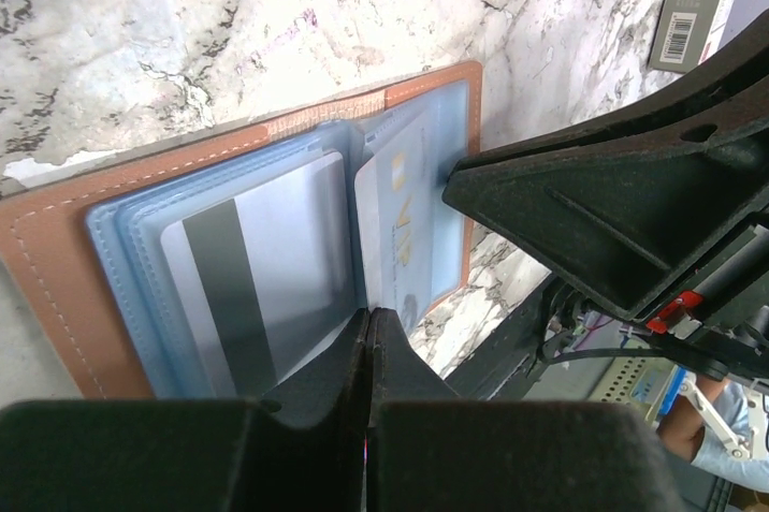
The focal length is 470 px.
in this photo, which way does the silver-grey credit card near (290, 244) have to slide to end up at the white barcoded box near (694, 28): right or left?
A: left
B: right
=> B: right
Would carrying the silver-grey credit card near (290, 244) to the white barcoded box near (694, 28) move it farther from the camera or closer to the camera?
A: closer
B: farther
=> B: farther
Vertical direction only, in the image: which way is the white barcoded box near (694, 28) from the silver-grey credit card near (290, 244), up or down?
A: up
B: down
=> A: up
